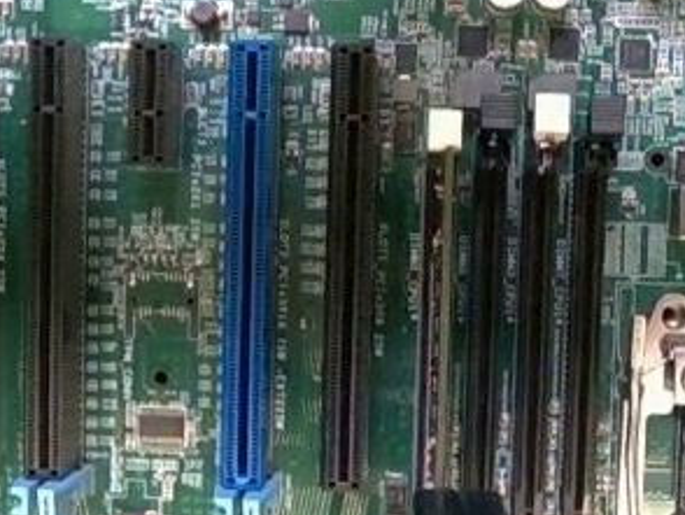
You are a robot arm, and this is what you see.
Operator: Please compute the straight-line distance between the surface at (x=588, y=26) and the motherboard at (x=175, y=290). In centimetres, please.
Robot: 10.2 cm
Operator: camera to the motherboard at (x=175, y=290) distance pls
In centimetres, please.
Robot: 19.6 cm
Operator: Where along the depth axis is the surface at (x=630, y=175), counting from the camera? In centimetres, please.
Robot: 18.8 cm
